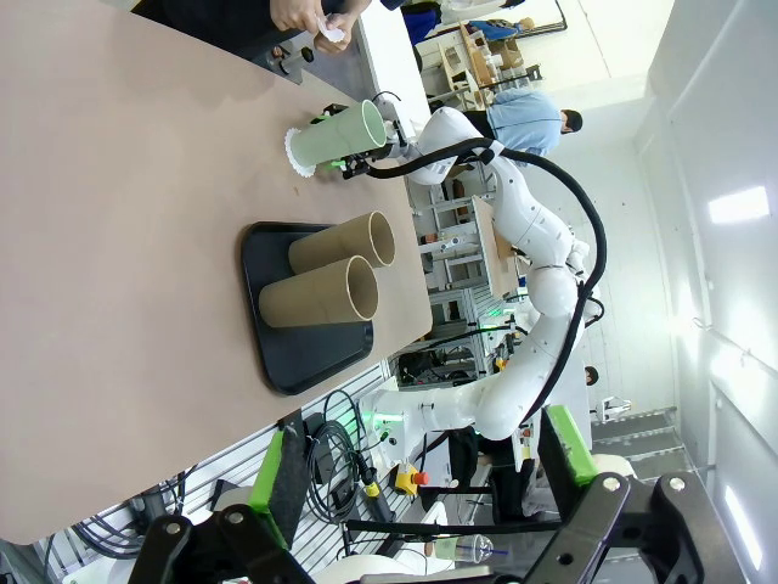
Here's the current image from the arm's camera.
Input: Would the gripper, opening to 11 centimetres, be too small for the tan cup at (336, 292)?
Options: Yes | No
Output: No
Input: What camera-frame translation would place the mint cup at (355, 130) exactly where the tan cup at (336, 292) is (left/right, up/down, forward/back)?
Options: 1.0 centimetres to the left / 27.0 centimetres down / 14.4 centimetres back | 1.0 centimetres to the left / 27.0 centimetres up / 14.4 centimetres back
Output: 1.0 centimetres to the left / 27.0 centimetres down / 14.4 centimetres back
Input: The mint cup at (355, 130) doesn't move. Which direction in the frame, up or down, does the black tray at (300, 355) have to travel to reach it?
Options: down | up
Output: up
